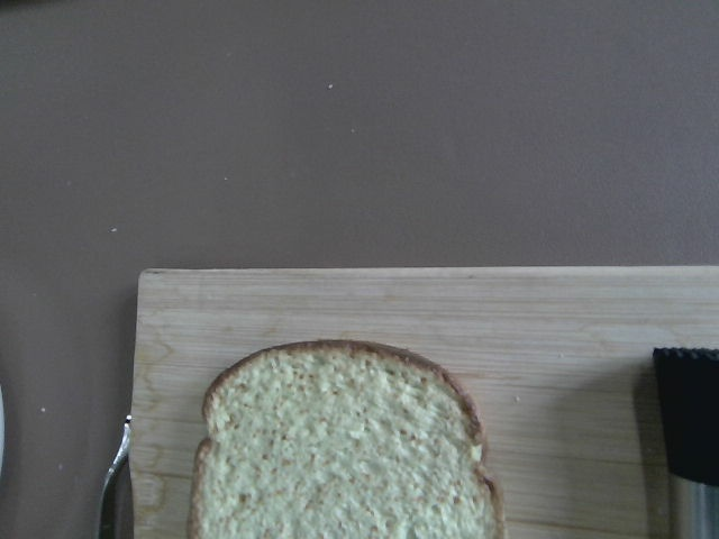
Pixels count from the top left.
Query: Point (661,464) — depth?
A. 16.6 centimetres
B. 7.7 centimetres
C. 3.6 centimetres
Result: A.
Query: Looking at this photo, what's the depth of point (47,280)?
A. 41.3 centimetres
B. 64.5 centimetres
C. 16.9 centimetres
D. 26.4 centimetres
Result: D.
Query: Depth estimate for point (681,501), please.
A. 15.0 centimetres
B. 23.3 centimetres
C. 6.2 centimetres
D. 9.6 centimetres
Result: A.
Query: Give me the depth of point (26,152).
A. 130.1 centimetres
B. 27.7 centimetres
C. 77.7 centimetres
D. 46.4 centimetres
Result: B.
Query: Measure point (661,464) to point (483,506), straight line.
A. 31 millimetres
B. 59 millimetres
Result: B.
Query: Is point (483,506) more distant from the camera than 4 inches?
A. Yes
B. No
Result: A.
